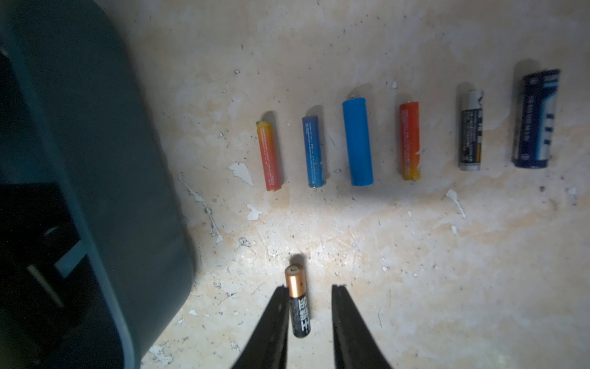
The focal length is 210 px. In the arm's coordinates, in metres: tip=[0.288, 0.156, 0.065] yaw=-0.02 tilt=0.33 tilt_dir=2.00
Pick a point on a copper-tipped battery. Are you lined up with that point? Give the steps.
Copper-tipped battery: at (298, 303)
Spot straight below the gripper: (313, 243)
Error right in the image ≈ -0.009 m
Error up in the image ≈ -0.037 m
Image right, in the arm's axes = (cos(yaw), sin(yaw)) = (cos(-0.02), sin(-0.02)) = (1.000, -0.020)
Image up, in the arm's axes = (-sin(yaw), cos(yaw)) = (0.020, 1.000)
Move = error right × image right + error up × image up = -0.009 × (1.000, -0.020) + (-0.037) × (0.020, 1.000) = (-0.010, -0.037) m
Target = tip + move = (0.288, 0.156) + (-0.010, -0.037) = (0.278, 0.119) m
Distance to move = √((-0.010)² + (-0.037)²) = 0.038 m
Lined up (within 0.02 m)? 0.038 ≥ 0.02, so no
